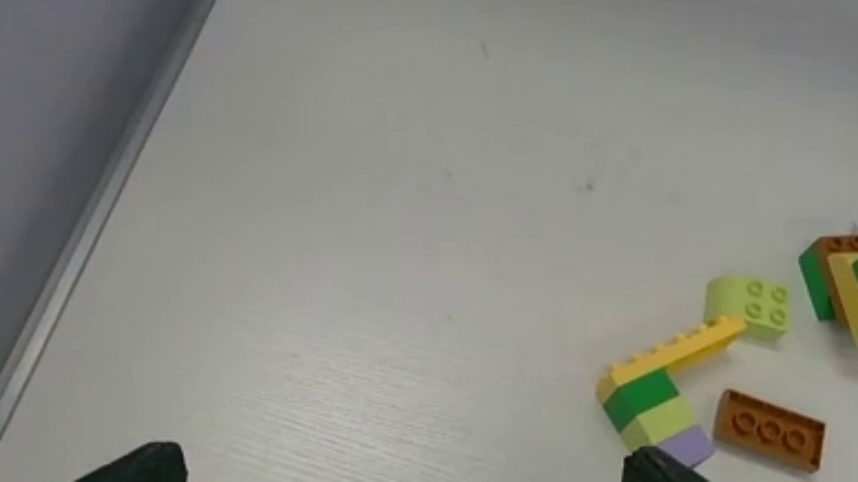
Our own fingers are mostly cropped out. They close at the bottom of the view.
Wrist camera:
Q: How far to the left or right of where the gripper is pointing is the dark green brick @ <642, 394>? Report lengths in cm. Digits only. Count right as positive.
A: 12.5
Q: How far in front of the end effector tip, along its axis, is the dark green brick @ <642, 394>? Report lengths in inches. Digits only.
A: 8.5
